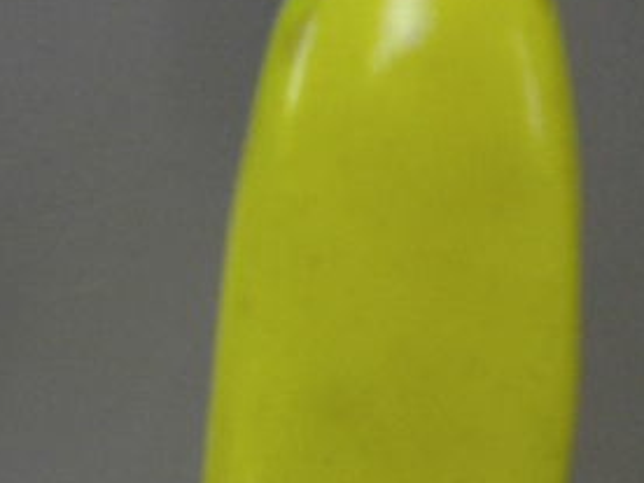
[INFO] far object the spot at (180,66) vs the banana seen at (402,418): The spot at (180,66).
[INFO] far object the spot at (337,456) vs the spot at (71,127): The spot at (71,127).
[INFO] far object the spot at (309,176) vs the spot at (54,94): The spot at (54,94).
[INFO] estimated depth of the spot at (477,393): 10.8 cm.
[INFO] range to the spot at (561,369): 11.1 cm.
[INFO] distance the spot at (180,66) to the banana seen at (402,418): 36.7 cm.
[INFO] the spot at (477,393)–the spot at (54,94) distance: 40.7 cm.
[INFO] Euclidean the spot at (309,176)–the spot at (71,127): 38.9 cm.
